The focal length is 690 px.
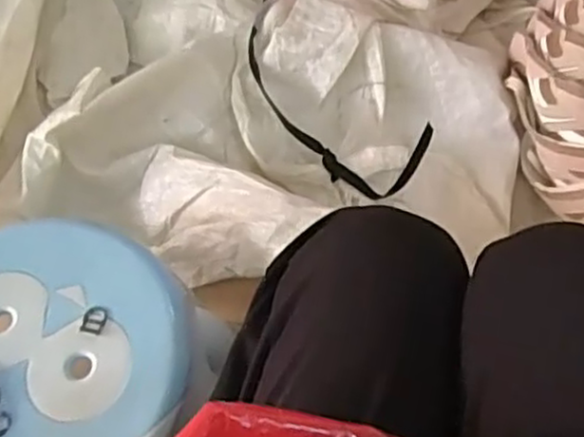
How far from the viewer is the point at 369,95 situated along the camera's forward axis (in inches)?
31.00

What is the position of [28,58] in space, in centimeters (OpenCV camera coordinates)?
(-29.9, -18.4, 80.4)

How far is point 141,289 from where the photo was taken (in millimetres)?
561

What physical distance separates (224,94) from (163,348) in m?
0.34

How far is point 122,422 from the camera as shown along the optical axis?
0.52 m

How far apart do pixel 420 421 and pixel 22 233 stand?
382 mm

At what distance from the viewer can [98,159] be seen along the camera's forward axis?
760mm

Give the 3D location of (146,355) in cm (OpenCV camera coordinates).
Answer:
(-10.4, 9.8, 53.9)

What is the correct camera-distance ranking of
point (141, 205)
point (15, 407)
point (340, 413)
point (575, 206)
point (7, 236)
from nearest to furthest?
point (340, 413) → point (15, 407) → point (7, 236) → point (575, 206) → point (141, 205)

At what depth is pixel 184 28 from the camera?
0.83m

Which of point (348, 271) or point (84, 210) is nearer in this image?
point (348, 271)

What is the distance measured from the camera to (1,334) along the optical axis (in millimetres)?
555

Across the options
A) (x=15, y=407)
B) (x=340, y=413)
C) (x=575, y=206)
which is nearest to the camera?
(x=340, y=413)

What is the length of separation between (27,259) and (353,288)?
332 millimetres

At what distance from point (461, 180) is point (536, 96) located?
0.412 feet

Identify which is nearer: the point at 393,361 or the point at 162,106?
the point at 393,361

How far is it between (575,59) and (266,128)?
343mm

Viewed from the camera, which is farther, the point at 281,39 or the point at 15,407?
the point at 281,39

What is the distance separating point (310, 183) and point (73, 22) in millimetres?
356

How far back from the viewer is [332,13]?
78.8 centimetres

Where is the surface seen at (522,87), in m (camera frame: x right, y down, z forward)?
(0.262, -0.147, 0.754)

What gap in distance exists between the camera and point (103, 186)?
2.565 ft

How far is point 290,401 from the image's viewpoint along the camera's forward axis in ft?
1.14
